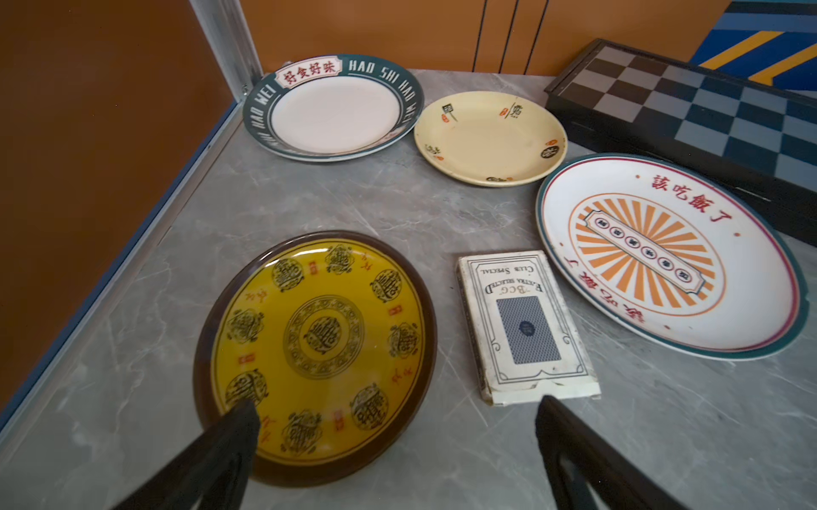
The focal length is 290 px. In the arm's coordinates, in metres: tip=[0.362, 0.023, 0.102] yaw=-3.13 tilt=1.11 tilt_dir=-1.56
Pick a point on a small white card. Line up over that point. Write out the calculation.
Small white card: at (529, 349)
Where the gripper would land: (399, 437)
Error right in the image ~ 0.078 m
Error up in the image ~ 0.041 m
Image right, in the arm's axes = (cos(yaw), sin(yaw)) = (cos(-3.13), sin(-3.13)) = (-1.000, -0.012)
Image up, in the arm's axes = (-sin(yaw), cos(yaw)) = (0.012, -1.000)
Move = error right * image right + error up * image up = 0.078 * (-1.000, -0.012) + 0.041 * (0.012, -1.000) = (-0.078, -0.042) m
New position = tip + move = (0.362, 0.023) + (-0.078, -0.042) = (0.284, -0.019) m
Distance to move = sqrt((-0.078)**2 + (-0.042)**2) = 0.089 m
Already lined up (within 0.02 m)? 0.089 >= 0.02, so no
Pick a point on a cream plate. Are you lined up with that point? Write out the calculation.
Cream plate: at (489, 137)
Where the gripper would land: (399, 437)
Error right in the image ~ 0.100 m
Error up in the image ~ 0.266 m
Image right, in the arm's axes = (cos(yaw), sin(yaw)) = (cos(-3.13), sin(-3.13)) = (-1.000, -0.012)
Image up, in the arm's axes = (-sin(yaw), cos(yaw)) = (0.012, -1.000)
Move = error right * image right + error up * image up = 0.100 * (-1.000, -0.012) + 0.266 * (0.012, -1.000) = (-0.097, -0.267) m
New position = tip + move = (0.362, 0.023) + (-0.097, -0.267) = (0.265, -0.244) m
Distance to move = sqrt((-0.097)**2 + (-0.267)**2) = 0.284 m
Lined up (within 0.02 m)? 0.284 >= 0.02, so no
